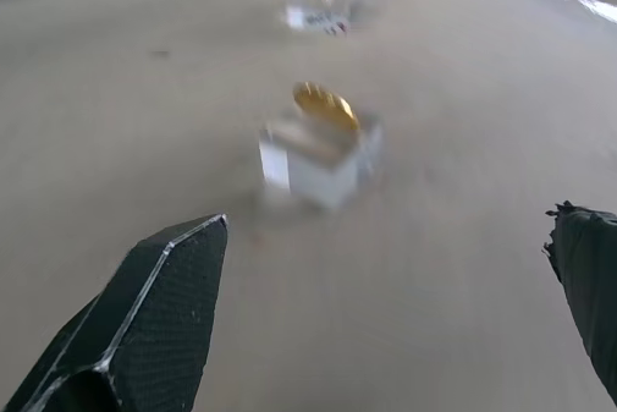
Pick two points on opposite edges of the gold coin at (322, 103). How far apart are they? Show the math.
Real span ~ 2.7 cm
Endpoints: (294, 91), (357, 118)
Span in pixels = sqrt((357 - 294)**2 + (118 - 91)**2) = 69 px
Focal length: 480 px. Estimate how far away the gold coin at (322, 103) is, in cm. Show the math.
Depth = focal length * real span / span in pixels = 480 * 2.7 / 69 = 18.8 cm
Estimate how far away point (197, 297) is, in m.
0.085
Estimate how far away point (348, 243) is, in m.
0.168
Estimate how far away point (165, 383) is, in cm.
7.0
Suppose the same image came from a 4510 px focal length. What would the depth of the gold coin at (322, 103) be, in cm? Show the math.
Depth = focal length * real span / span in pixels = 4510 * 2.7 / 69 = 176.5 cm
